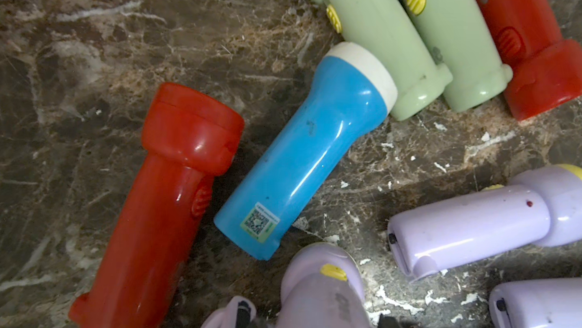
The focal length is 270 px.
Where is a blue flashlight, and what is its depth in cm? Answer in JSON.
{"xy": [352, 96], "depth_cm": 13.9}
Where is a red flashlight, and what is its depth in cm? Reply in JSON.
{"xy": [192, 130], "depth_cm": 12.7}
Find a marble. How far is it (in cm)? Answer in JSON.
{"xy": [60, 47], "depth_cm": 16.2}
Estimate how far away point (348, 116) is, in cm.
14.2
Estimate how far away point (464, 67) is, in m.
0.165
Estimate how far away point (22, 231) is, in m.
0.152
